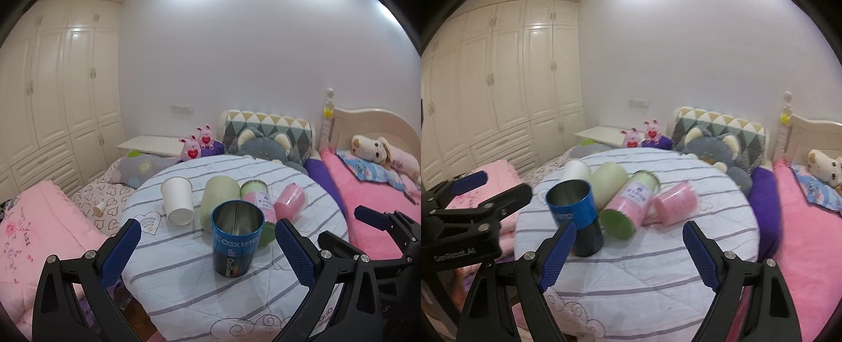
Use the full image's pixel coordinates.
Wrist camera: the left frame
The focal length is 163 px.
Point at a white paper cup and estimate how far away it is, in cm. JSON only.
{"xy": [179, 201], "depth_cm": 30.2}
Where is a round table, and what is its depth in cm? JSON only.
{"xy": [184, 289], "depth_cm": 19.3}
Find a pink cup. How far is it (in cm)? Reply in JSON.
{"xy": [289, 204], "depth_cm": 28.7}
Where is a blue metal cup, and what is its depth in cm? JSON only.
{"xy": [235, 241], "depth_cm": 16.8}
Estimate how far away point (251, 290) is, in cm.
18.7
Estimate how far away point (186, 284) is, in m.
0.20
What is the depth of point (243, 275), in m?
0.21
